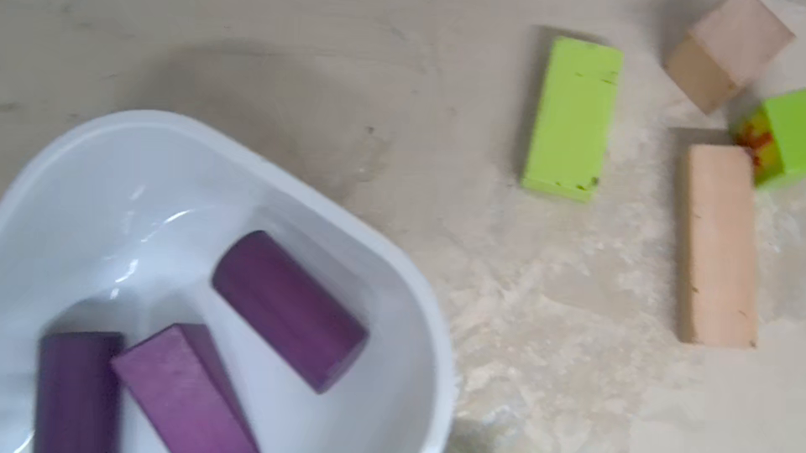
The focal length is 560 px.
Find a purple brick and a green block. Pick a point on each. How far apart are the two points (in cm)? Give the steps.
Purple brick: pixel (175, 375), depth ~ 21.6 cm
Green block: pixel (583, 65), depth ~ 23.3 cm
Offset across the image ~ 19.8 cm
Depth offset = 23.3 - 21.6 = 1.7 cm
Straight-line distance = sqrt(offset across the image**2 + depth offset**2) = sqrt(19.8**2 + 1.7**2) = 19.9 cm
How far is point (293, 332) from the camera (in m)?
0.21
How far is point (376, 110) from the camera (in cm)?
25.1
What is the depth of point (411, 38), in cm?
25.6
